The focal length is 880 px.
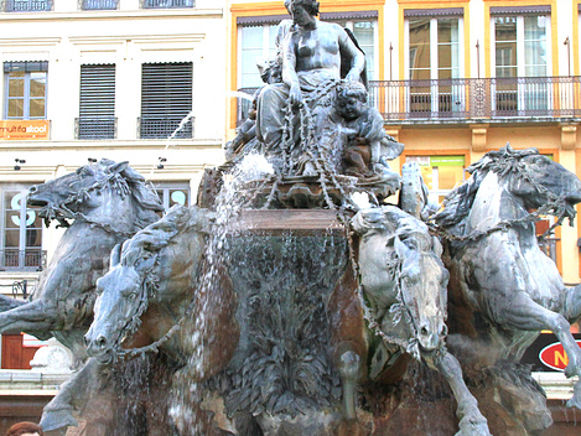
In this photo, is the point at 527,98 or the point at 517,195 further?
the point at 527,98

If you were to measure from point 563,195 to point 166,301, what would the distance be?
3.29m

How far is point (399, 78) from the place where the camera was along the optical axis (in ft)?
80.2

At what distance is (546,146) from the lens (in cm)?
2378

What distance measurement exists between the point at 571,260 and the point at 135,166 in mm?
12065

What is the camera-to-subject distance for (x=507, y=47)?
24.7 meters

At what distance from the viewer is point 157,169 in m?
24.3

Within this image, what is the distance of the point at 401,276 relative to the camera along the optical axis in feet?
19.3

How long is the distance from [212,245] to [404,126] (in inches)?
697

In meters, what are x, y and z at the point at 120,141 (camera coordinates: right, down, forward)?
(-4.74, -2.13, 24.61)

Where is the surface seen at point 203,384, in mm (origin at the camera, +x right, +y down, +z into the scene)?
(-675, 1298, 6875)

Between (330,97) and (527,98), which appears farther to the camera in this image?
(527,98)

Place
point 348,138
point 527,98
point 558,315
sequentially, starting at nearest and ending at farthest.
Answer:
1. point 558,315
2. point 348,138
3. point 527,98

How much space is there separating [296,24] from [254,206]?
2.37m

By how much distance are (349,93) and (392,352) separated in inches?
114

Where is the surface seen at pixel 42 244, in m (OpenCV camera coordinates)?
(-6.76, 0.73, 24.12)

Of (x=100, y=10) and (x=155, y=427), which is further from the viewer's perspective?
(x=100, y=10)

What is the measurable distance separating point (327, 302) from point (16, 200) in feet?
63.3

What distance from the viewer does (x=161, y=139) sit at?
24.7 meters

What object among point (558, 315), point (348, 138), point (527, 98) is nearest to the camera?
point (558, 315)

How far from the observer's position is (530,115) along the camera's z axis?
23.6m

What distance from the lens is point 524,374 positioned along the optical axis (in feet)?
22.9

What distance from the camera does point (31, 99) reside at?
25.5 metres
